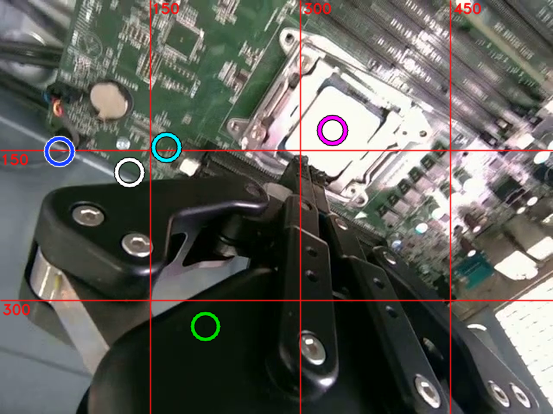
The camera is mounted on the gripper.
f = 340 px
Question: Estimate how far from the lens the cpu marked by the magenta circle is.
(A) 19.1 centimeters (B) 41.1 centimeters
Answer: (A) 19.1 centimeters

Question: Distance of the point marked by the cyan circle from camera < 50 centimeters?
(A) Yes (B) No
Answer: (A) Yes

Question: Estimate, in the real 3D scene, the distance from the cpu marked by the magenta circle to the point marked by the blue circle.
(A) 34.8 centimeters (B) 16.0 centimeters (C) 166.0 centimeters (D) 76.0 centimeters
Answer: (B) 16.0 centimeters

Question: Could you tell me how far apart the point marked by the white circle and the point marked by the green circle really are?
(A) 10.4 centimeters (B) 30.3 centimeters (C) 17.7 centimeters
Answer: (C) 17.7 centimeters

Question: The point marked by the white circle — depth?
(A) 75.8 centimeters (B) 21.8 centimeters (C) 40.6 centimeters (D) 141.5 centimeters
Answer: (B) 21.8 centimeters

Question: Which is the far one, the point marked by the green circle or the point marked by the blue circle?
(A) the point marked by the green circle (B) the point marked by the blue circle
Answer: (B) the point marked by the blue circle

